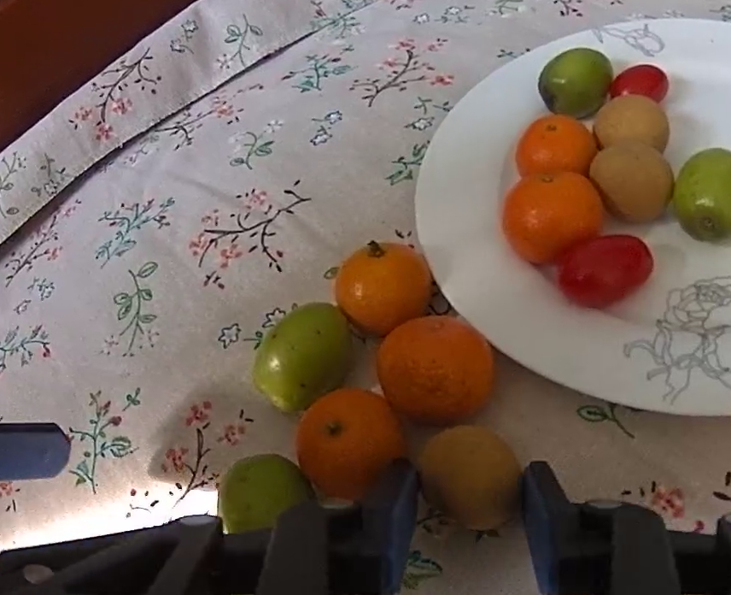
Estimate depth: the point at (23, 485).
23.2 centimeters
which one is more distant the point at (45, 50) or the point at (623, 42)
the point at (45, 50)
Is the camera more than 40 centimeters away from the point at (353, 457)? (yes/no)
no
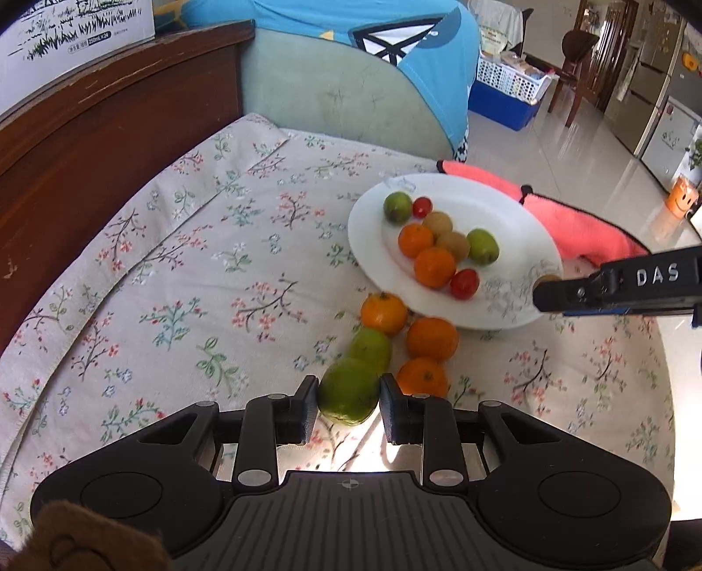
Estimate depth: the point at (298, 173).
36.3 centimeters
which one is more distant the point at (162, 149) or the point at (165, 370)
the point at (162, 149)
Is the camera more than 10 centimeters away from the point at (319, 363)? (yes/no)
yes
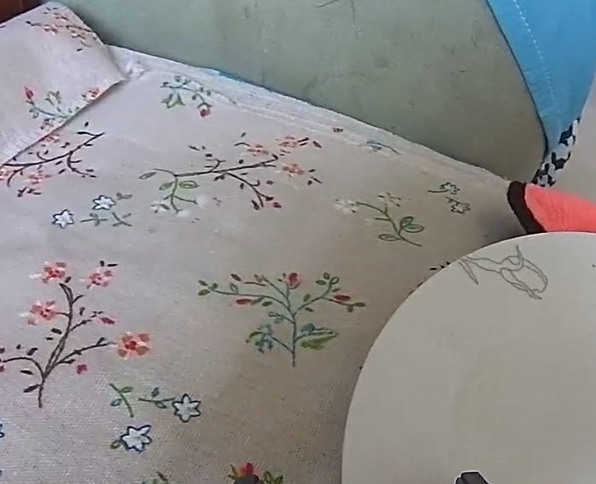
Estimate depth: the point at (467, 395).
19.0 centimeters
which one is more distant the point at (137, 421) or the point at (523, 10)
the point at (523, 10)
Is the camera more than 20 centimeters away from the point at (393, 108)? (yes/no)
yes
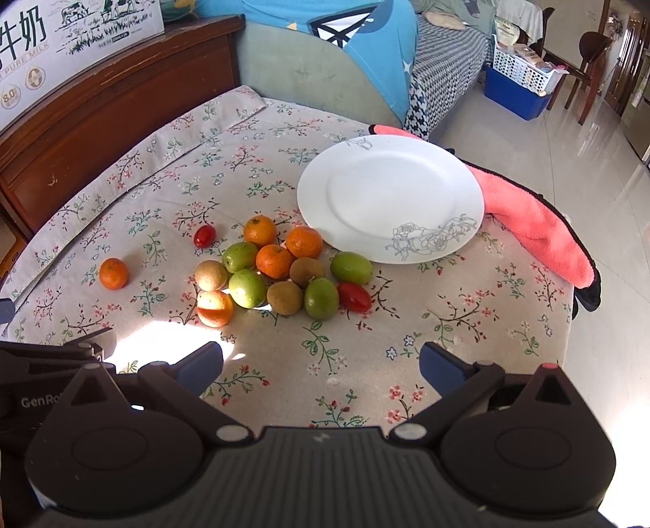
Estimate depth: the point at (555, 138).
118.8 centimeters
which one is more distant the point at (275, 286) or the point at (100, 112)
the point at (100, 112)
Is the camera more than 60 centimeters away from the point at (542, 209)? (yes/no)
no
